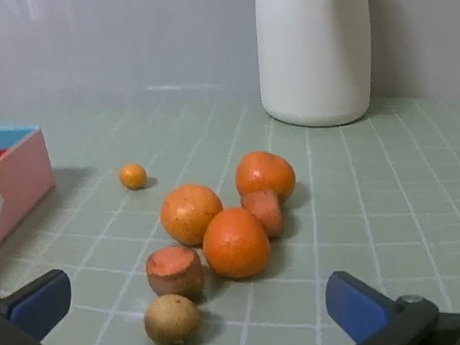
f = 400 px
Please tell me the depth of the orange-red fruit near (x=236, y=247) as seen from the camera. Measure in centimetres. Answer in JSON. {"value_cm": 20.9}
Tell me the width of the orange-red fruit near (x=236, y=247) in the real world. Measure in centimetres. Answer in JSON. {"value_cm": 3.6}
Compute the depth of the white jug near (x=314, y=29) in camera coordinates. Measure in centimetres. Answer in JSON. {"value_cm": 36.0}
